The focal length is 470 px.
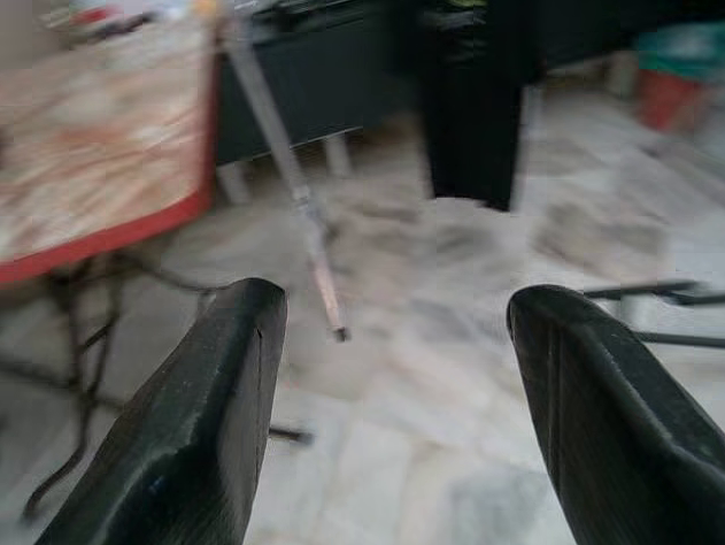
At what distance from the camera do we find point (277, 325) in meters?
0.096

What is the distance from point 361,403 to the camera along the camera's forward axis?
99.6 centimetres

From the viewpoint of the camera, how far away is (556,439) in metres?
0.080

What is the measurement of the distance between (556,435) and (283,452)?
95.8 cm

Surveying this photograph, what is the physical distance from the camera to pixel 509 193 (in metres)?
1.059

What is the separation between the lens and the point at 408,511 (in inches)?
32.66

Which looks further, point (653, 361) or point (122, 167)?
point (122, 167)

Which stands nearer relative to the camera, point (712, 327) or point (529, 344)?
point (529, 344)

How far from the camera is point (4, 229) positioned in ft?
1.295

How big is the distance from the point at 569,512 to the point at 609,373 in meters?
0.028

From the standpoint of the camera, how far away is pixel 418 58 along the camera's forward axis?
101.5cm

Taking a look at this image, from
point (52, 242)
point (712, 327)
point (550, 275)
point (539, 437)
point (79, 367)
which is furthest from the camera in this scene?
point (550, 275)

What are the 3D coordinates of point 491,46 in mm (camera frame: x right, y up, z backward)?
(246, 431, -878)

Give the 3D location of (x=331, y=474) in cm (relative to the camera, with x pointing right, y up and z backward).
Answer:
(-6.0, -39.2, -90.1)

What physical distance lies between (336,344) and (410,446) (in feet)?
1.052

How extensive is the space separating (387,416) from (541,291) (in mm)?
917

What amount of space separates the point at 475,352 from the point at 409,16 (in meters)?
0.733

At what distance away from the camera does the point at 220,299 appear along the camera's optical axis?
86 mm

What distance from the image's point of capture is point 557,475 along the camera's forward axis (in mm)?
80

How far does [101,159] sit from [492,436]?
0.790 meters

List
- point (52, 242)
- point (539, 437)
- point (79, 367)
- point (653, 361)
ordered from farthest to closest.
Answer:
point (79, 367), point (52, 242), point (539, 437), point (653, 361)

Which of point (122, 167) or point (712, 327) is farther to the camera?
point (712, 327)

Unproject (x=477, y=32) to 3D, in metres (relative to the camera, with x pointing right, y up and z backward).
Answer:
(0.220, 0.459, -0.880)
